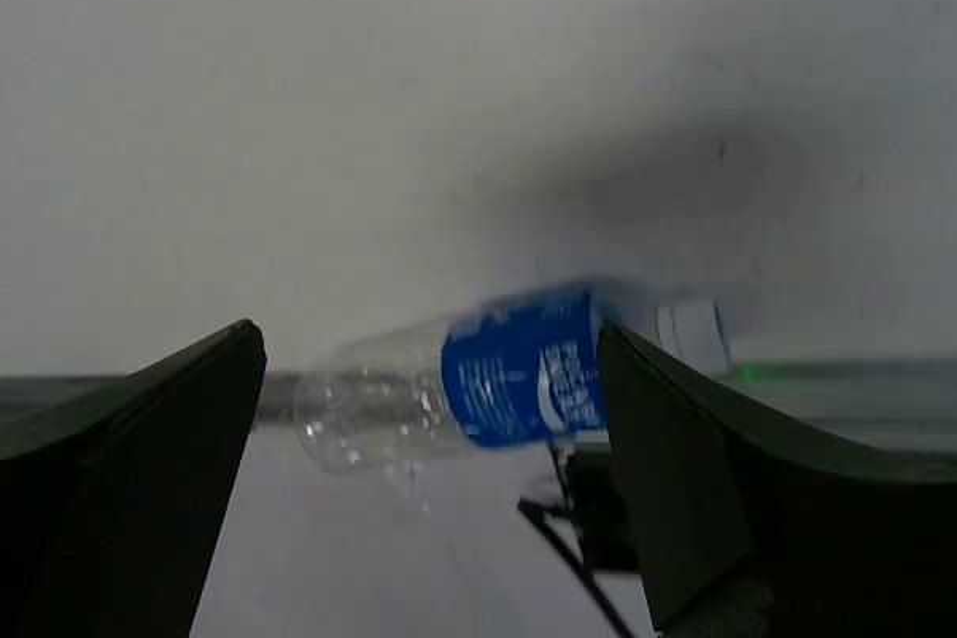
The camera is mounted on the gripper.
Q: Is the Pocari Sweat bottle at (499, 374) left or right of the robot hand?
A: I'm going with right.
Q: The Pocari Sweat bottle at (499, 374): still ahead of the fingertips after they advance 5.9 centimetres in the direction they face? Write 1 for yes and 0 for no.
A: 0
